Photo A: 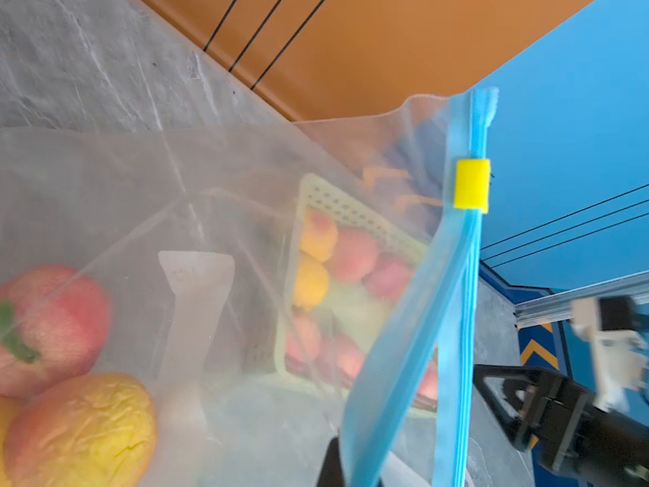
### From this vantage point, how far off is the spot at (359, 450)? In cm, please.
8.3 cm

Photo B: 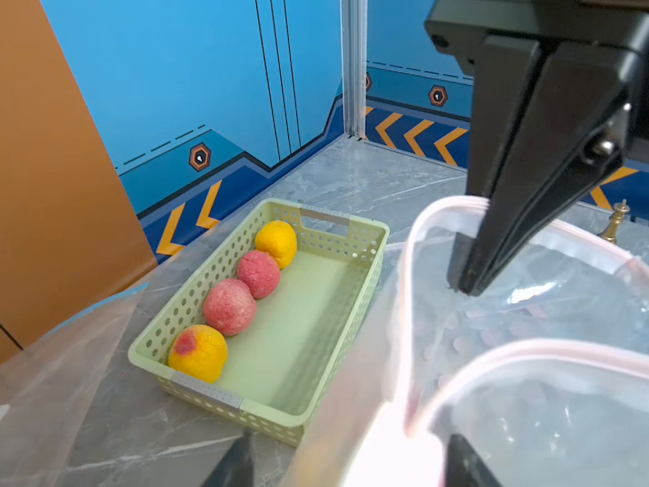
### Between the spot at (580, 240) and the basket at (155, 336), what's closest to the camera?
the spot at (580, 240)

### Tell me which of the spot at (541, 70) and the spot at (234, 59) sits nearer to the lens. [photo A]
the spot at (541, 70)

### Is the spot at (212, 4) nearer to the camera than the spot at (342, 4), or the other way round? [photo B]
the spot at (212, 4)

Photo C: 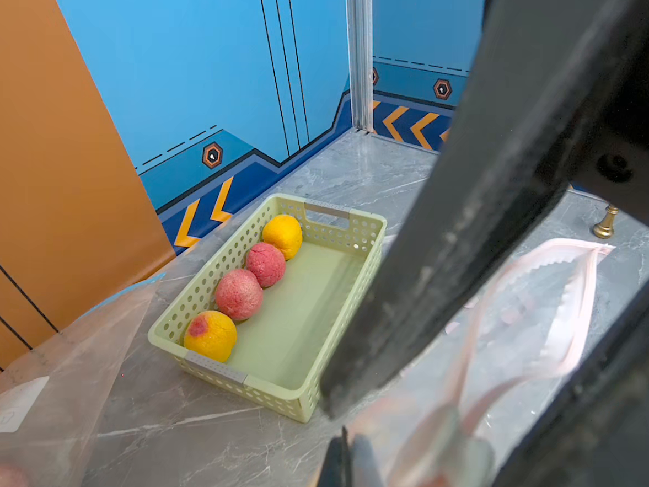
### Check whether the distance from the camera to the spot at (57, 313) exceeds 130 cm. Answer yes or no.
no

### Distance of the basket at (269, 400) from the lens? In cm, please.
42.0 cm

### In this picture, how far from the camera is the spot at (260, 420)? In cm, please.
44.8 cm

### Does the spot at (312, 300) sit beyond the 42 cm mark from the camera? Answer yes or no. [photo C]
yes

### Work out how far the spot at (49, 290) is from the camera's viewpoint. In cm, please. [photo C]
55.9 cm

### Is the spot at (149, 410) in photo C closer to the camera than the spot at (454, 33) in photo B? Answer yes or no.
no

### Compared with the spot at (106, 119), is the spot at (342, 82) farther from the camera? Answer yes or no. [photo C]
yes

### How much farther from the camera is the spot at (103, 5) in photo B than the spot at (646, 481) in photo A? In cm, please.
23.7 cm

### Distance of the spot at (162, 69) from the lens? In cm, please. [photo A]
43.3 cm

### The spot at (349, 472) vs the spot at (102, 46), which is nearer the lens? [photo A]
the spot at (349, 472)

